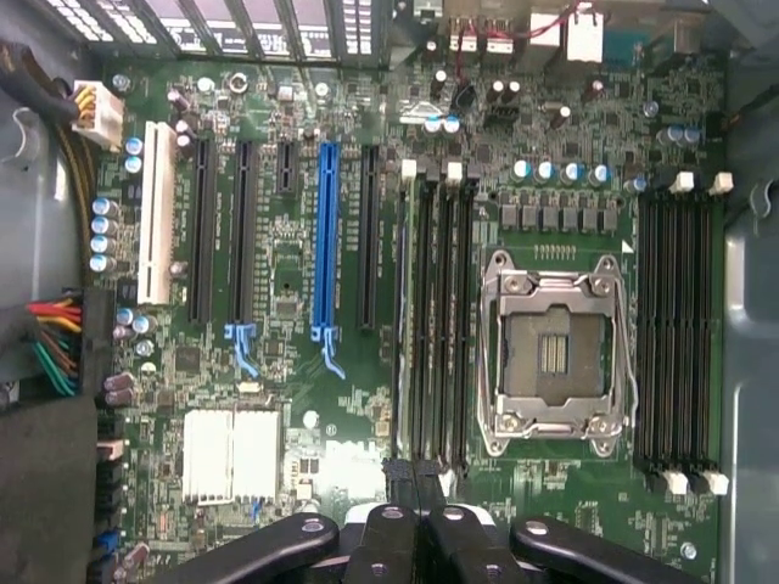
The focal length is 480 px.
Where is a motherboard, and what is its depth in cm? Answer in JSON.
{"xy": [444, 258], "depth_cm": 24.1}
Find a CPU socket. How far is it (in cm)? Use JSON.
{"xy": [553, 364], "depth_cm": 24.2}
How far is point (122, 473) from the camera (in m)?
0.234
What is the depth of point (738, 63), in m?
0.244
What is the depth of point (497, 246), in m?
0.244
